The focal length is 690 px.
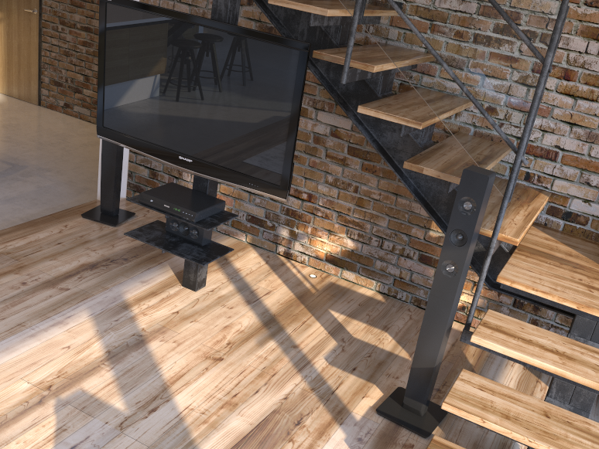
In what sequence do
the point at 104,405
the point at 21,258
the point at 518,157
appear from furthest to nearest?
the point at 21,258
the point at 104,405
the point at 518,157

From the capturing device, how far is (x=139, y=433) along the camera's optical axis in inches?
109

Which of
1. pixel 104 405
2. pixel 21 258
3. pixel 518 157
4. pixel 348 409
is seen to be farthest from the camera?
pixel 21 258

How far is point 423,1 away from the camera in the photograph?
2.75 meters

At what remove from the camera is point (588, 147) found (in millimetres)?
3504

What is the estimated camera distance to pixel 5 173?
5666mm

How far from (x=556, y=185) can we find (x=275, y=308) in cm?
167

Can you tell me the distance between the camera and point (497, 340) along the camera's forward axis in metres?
2.81

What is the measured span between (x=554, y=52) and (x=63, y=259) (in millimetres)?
2880

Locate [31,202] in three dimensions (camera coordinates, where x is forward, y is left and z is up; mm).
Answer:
(5220, 2026, 169)

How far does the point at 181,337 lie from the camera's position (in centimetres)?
346

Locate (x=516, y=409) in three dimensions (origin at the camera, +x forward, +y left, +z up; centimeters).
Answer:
(269, -86, -74)

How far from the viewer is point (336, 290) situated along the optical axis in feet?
13.9

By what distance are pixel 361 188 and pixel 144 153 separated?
131 cm

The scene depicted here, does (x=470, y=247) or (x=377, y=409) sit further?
(x=377, y=409)

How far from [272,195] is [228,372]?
2.87ft

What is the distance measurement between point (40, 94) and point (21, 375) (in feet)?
17.6

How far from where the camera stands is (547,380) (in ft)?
12.0

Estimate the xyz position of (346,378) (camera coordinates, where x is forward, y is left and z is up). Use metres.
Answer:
(3.36, -0.23, -0.76)

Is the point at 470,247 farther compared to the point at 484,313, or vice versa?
the point at 484,313

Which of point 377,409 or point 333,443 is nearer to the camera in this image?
point 333,443

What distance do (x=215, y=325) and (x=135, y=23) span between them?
1.59m

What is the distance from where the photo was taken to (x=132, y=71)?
3537 millimetres
